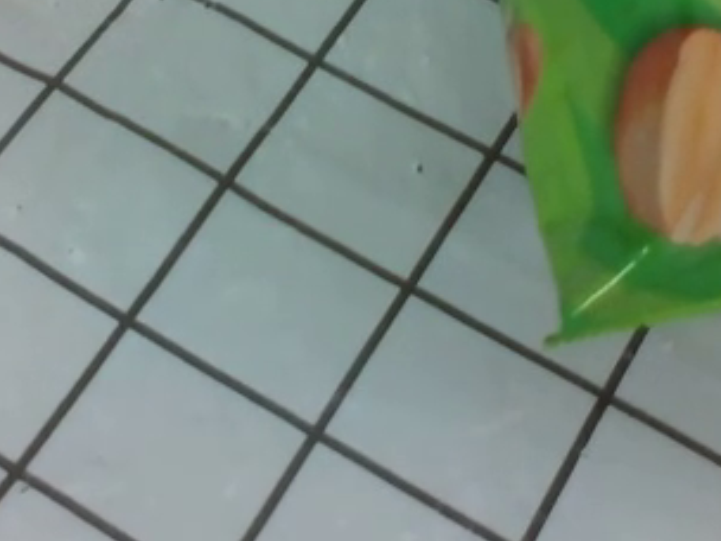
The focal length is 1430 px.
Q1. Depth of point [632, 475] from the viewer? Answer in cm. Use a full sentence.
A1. Point [632, 475] lies at roughly 30 centimetres from the camera.

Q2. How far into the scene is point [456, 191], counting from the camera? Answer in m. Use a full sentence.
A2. From where the picture was taken, point [456, 191] is about 0.32 metres away.

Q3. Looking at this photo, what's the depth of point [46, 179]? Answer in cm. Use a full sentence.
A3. The estimated depth of point [46, 179] from the camera is 32 centimetres.

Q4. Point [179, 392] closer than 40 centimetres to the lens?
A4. yes

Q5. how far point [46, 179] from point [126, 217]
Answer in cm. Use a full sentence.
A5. Taking depth into account, point [46, 179] and point [126, 217] are 2 centimetres apart.

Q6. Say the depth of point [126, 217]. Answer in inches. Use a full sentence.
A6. The distance between the lens and point [126, 217] is 12 inches.

